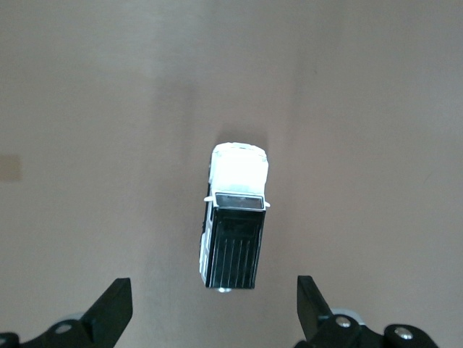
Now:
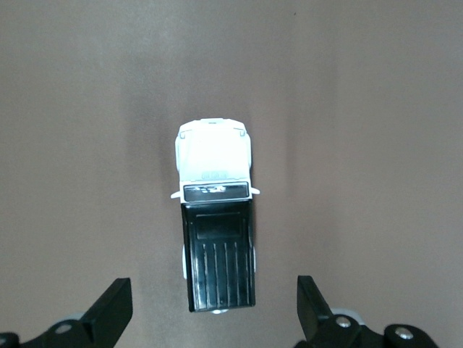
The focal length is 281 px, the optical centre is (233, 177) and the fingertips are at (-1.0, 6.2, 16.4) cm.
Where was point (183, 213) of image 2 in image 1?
[214, 214]
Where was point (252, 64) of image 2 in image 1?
[277, 104]
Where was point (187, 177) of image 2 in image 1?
[218, 186]
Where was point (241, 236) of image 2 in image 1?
[254, 237]
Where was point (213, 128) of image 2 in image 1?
[243, 152]
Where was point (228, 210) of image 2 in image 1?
[247, 216]
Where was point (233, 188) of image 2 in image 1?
[252, 200]
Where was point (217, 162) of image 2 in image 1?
[242, 178]
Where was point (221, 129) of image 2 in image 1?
[249, 154]
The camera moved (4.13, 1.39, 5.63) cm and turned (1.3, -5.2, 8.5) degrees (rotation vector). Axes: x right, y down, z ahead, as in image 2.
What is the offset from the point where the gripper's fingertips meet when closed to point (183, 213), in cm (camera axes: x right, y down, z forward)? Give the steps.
Match in image 1: (214, 214)
Lens distortion: small
With the camera's turn undone = (214, 214) rotated by (-1.3, 5.2, -8.5) degrees = (246, 221)
Shift in x = 246 - 183 = 63 px
Pixels from centre = 246 - 233 = 13 px
Depth = (focal length * move right - pixels from centre * move ahead) / shift = (281 * 4.13 - 13 * 5.63) / 63 = (1160.53 - 73.19) / 63 = 1087.34 / 63 = 17.3 cm
Right of the camera = (x - centre x) * depth / focal length = (183 - 233) * 17.3 / 281 = -3.1 cm
Down from the camera = (y - centre y) * depth / focal length = (213 - 177) * 17.3 / 281 = 2.2 cm
Offset = (right, down, depth) - fingertips = (-3.1, 2.2, 17.3) - (-1.0, 6.2, 16.4) = (-2.1, -4.0, 0.9) cm
Would closing now pinch that exact spot? no
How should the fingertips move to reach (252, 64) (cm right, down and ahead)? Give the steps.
Match in image 1: (277, 104)
Lens distortion: small
With the camera's turn undone = (277, 104) rotated by (-1.3, 5.2, -8.5) degrees = (292, 102)
Shift in x = 292 - 252 = 40 px
Pixels from centre = 292 - 233 = 59 px
Depth = (focal length * move right - pixels from centre * move ahead) / shift = (281 * 4.13 - 59 * 5.63) / 40 = (1160.53 - 332.17) / 40 = 828.36 / 40 = 20.7 cm
Right of the camera = (x - centre x) * depth / focal length = (252 - 233) * 20.7 / 281 = 1.4 cm
Down from the camera = (y - centre y) * depth / focal length = (64 - 177) * 20.7 / 281 = -8.3 cm
Offset = (right, down, depth) - fingertips = (1.4, -8.3, 20.7) - (-1.0, 6.2, 16.4) = (2.4, -14.5, 4.3) cm
Would closing now pinch that exact spot? no
